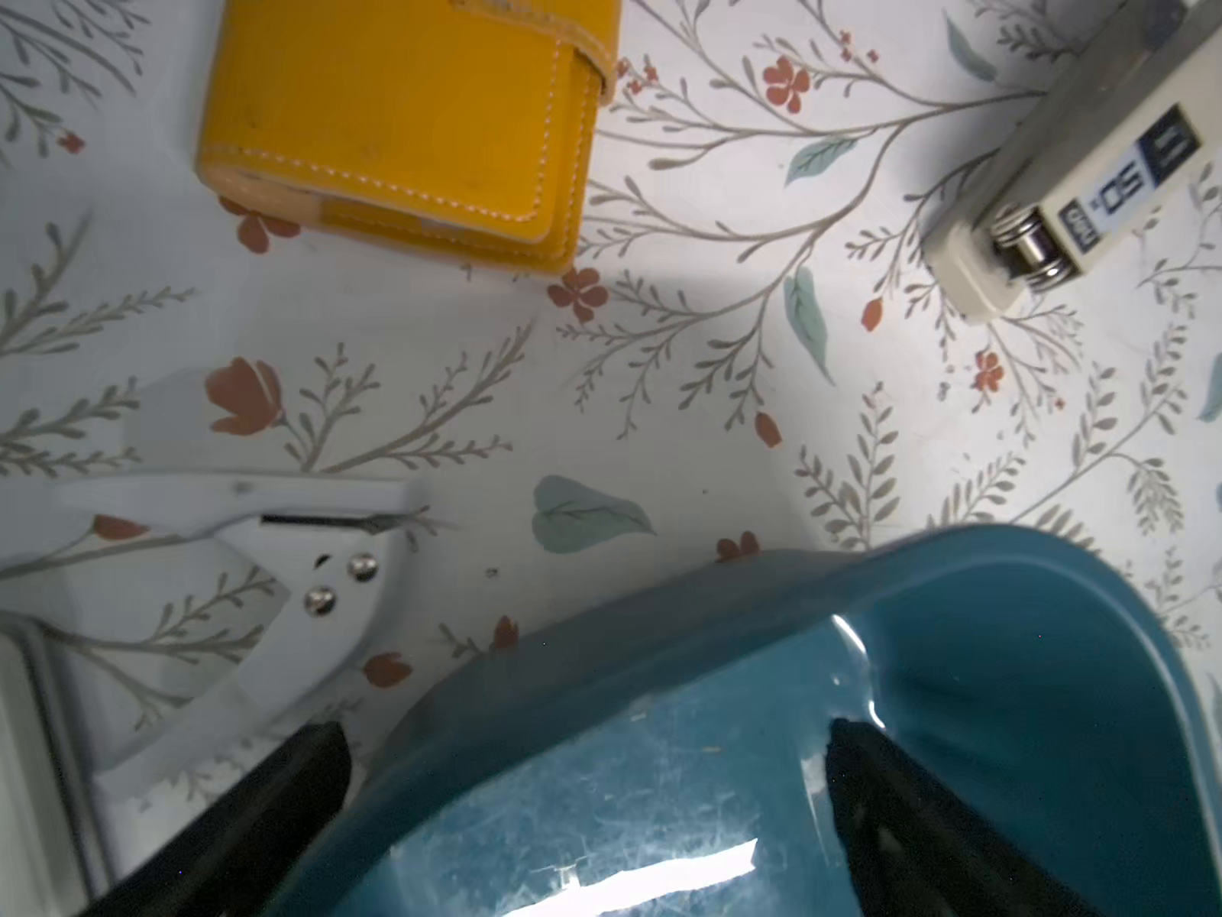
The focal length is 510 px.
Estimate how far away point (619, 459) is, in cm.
13.2
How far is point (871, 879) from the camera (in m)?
0.083
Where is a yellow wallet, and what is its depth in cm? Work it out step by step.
Position in the image: (399, 119)
Edges: (211, 80), (592, 137)
Size in pixels = sqrt((592 - 211)^2 + (137 - 80)^2) = 385 px
True size ≈ 7.6 cm
Depth = focal length * true size / size in pixels = 510 * 7.6 / 385 = 10.1 cm
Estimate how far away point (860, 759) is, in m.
0.084
